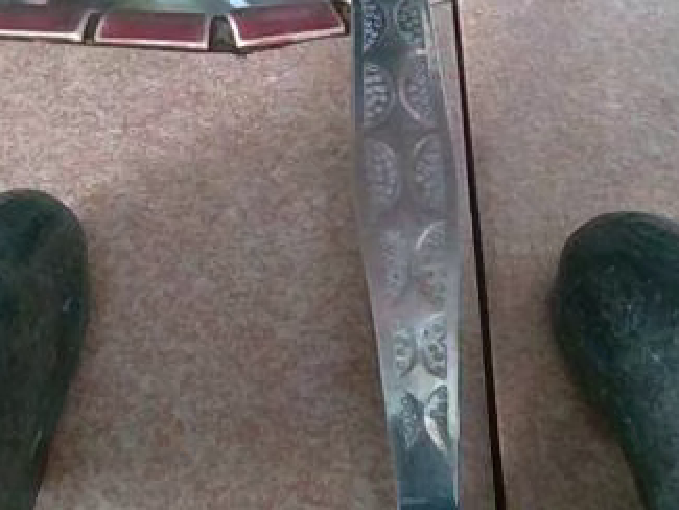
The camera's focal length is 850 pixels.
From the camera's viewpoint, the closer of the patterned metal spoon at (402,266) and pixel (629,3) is the patterned metal spoon at (402,266).
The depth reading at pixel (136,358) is 98 millimeters.
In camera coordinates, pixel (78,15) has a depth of 125 millimeters.
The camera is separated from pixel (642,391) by 88 millimeters.
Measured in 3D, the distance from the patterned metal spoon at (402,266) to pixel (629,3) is 69 millimeters.
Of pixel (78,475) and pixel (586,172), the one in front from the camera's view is pixel (78,475).
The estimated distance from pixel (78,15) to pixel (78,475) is 71 millimeters.
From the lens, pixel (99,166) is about 111 millimeters away.
